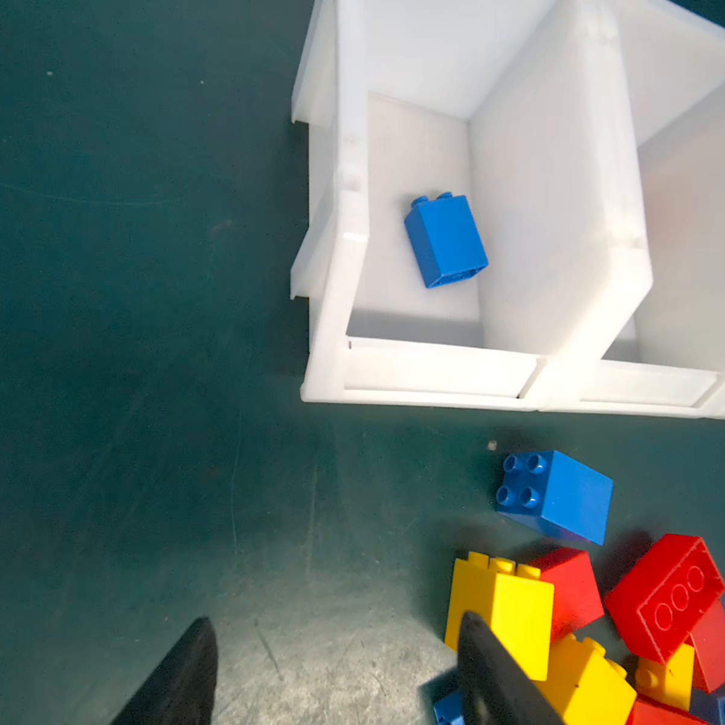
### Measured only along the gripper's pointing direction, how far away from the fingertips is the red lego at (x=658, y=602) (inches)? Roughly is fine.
3 inches forward.

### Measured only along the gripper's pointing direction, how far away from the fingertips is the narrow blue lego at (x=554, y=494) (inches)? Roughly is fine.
3 inches forward.

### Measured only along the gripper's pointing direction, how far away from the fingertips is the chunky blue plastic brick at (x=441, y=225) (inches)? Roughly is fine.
6 inches forward.

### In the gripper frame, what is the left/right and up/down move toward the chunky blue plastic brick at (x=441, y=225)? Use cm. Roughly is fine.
It's 6 centimeters to the right and 6 centimeters up in the gripper's frame.

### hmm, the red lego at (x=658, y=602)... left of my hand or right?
The red lego at (x=658, y=602)? right.

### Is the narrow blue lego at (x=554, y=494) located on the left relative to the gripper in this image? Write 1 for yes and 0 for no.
0

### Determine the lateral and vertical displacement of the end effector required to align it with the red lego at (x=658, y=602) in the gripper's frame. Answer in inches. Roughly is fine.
To center the red lego at (x=658, y=602) on the tool axis, the gripper moves 7 inches to the right and 4 inches down.

